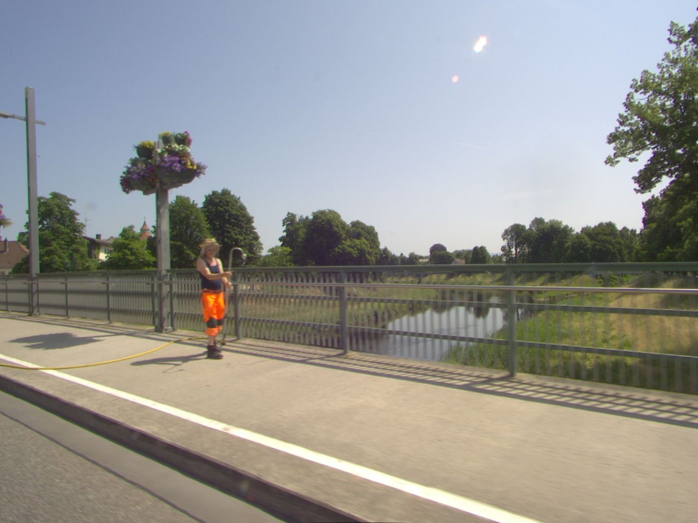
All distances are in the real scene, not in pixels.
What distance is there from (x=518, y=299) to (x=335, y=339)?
2.78m

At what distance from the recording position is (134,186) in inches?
391

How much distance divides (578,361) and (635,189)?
561 inches

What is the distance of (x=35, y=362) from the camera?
649cm

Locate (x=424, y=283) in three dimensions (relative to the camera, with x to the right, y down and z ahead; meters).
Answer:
(1.01, 0.28, 5.66)

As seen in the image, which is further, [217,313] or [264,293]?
[264,293]

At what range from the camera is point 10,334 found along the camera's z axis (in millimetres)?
9346

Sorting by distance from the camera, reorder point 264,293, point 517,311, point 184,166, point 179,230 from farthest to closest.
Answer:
point 179,230 → point 184,166 → point 264,293 → point 517,311

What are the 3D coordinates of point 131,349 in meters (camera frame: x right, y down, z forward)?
(-3.66, 1.43, 7.27)

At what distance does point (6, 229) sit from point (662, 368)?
3642 centimetres

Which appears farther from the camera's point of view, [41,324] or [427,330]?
[41,324]

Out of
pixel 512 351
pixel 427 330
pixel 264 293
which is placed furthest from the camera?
pixel 512 351

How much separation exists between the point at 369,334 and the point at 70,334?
6.85 metres

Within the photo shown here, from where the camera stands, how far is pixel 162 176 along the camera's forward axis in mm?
8898

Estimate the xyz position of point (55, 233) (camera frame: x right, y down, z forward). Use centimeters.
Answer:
(-3541, -318, 5235)

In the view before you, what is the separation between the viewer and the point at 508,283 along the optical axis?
4988 mm

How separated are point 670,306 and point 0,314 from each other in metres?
58.5

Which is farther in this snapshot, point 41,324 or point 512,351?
point 512,351

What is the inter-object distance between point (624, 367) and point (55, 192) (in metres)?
63.2

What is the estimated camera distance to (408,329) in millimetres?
5743

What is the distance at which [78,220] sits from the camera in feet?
181

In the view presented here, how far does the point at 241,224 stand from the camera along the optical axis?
73.6 meters

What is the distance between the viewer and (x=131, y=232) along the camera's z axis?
62.1m
